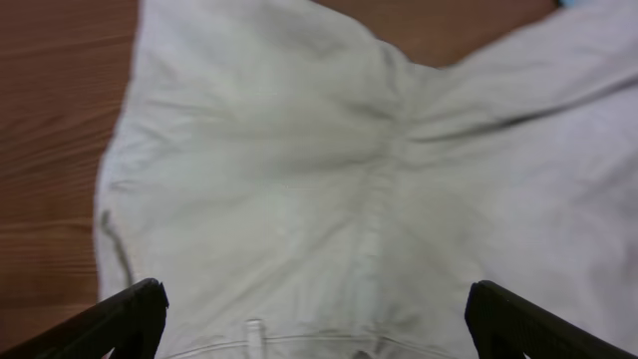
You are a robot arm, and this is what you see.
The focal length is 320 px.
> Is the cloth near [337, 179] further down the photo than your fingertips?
No.
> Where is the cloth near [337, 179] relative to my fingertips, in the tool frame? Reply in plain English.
The hand-frame displacement from the fingertips to the cloth near [337, 179] is 1.9 centimetres right, 5.6 centimetres down and 20.3 centimetres forward.
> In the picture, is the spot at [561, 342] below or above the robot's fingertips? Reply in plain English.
The spot at [561, 342] appears below the robot's fingertips in the picture.
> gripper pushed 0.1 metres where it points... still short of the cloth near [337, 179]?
yes
